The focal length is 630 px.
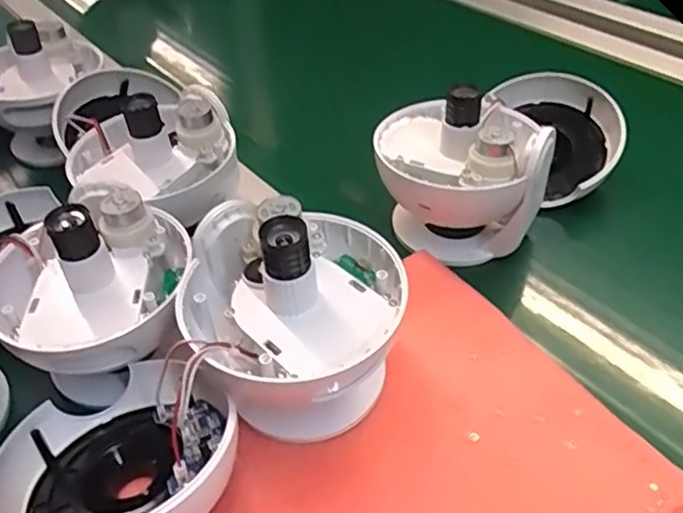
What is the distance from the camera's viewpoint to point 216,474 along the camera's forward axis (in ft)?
0.931

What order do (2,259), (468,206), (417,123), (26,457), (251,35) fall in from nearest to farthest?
(26,457) → (2,259) → (468,206) → (417,123) → (251,35)

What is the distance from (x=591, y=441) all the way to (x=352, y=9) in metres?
1.194

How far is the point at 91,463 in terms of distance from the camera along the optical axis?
13.20 inches

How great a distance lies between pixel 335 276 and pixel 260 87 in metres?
1.186

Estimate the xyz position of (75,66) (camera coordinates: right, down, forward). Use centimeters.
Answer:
(-24.1, -17.2, 56.9)

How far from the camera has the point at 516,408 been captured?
356 mm

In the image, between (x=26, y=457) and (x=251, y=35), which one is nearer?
(x=26, y=457)

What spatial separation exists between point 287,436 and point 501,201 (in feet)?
0.676

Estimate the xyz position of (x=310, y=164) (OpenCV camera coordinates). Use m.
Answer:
(-0.076, -0.222, 1.537)

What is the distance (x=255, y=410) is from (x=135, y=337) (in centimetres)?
7.4

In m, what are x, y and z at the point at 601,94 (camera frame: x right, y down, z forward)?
(0.205, -0.128, 0.503)

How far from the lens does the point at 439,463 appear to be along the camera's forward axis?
0.339 metres

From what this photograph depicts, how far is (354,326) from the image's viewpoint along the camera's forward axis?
31.6 centimetres

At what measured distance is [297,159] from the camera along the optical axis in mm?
1516

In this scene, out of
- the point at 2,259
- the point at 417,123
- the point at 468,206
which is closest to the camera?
the point at 2,259

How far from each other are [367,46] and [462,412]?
1199 millimetres

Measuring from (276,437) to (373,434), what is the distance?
54mm

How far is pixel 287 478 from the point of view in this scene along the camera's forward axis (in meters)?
0.337

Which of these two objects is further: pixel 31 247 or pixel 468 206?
pixel 468 206

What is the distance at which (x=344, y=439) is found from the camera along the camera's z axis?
0.350m

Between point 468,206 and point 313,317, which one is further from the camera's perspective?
point 468,206

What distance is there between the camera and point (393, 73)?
1.454 metres
